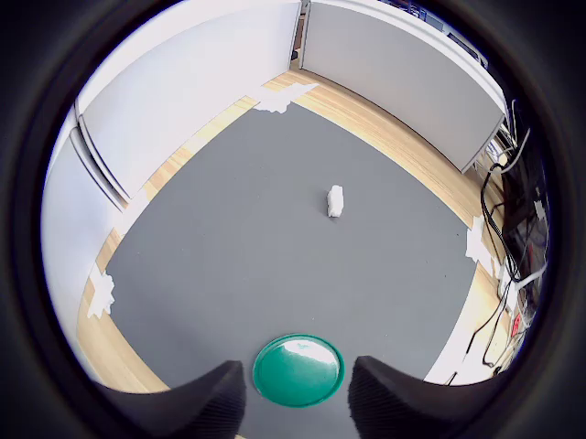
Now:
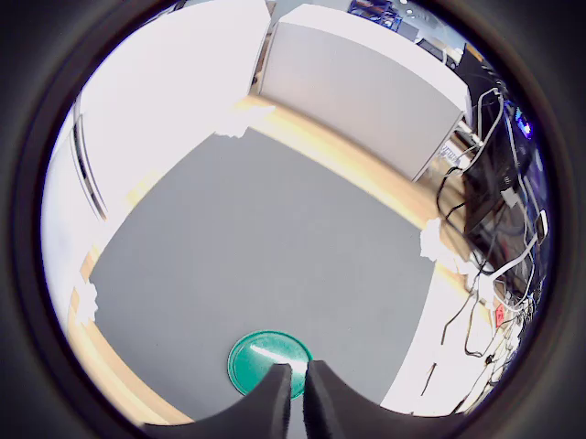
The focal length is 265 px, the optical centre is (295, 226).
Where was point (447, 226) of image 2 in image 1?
[489, 225]
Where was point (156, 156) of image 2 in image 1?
[184, 135]
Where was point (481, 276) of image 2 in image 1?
[511, 283]
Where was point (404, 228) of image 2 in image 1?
[451, 224]
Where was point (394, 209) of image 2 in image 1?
[443, 203]
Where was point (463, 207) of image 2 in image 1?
[503, 207]
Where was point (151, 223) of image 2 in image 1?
[177, 209]
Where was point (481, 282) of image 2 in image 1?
[510, 289]
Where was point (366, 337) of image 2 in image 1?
[401, 343]
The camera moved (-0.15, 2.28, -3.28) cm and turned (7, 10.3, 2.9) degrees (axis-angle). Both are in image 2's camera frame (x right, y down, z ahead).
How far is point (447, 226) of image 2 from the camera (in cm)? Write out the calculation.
Same point in image 1: (489, 225)
Lens distortion: too large to triangulate
Depth by eye ≈ 37.8 cm
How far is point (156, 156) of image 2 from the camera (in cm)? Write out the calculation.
Same point in image 1: (184, 135)
Lens distortion: too large to triangulate
Depth by eye ≈ 30.2 cm
